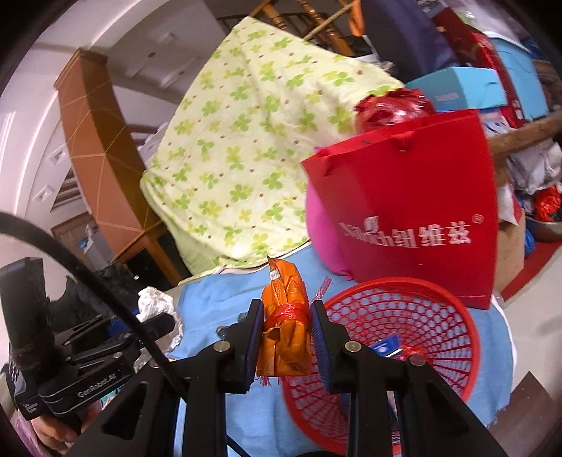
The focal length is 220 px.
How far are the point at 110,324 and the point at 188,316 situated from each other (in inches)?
29.76

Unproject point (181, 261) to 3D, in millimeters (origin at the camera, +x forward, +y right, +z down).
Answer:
(1295, -677, 90)

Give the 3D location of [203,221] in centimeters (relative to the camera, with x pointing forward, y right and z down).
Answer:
(114.3, -45.7, -14.5)

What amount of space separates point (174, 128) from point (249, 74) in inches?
21.99

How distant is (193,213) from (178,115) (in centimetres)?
64.5

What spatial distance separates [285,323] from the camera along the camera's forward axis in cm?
10.6

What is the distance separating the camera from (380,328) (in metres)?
0.320

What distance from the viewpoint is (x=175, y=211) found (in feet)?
3.758

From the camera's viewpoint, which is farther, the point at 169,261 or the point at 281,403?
the point at 169,261

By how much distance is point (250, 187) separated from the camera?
1.123 m

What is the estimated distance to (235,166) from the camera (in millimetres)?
1097

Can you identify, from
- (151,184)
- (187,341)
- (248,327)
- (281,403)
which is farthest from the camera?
(151,184)

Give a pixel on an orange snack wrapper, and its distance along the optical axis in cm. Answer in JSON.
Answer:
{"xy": [286, 327], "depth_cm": 10.5}

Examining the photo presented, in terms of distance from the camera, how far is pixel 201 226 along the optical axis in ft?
3.716

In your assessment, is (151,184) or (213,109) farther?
(151,184)

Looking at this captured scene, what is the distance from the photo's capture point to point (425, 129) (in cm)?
17.9

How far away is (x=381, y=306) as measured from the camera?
0.305 m

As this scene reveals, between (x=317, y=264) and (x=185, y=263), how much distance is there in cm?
96.4

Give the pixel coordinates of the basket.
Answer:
(404, 338)
